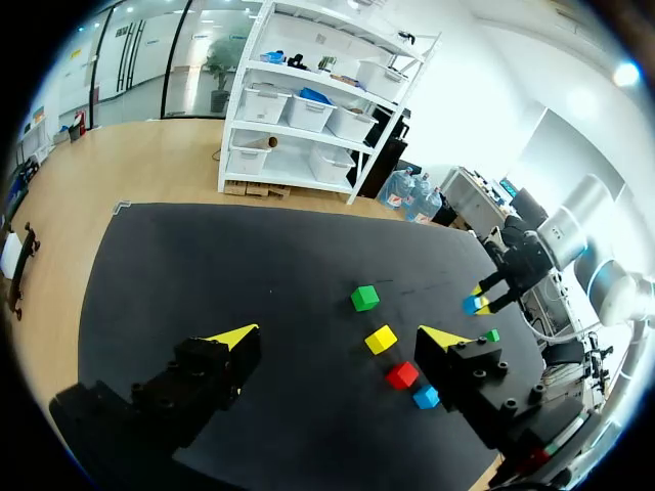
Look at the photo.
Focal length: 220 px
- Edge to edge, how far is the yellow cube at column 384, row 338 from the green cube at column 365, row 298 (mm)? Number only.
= 39
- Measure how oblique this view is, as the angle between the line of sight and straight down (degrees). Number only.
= 48
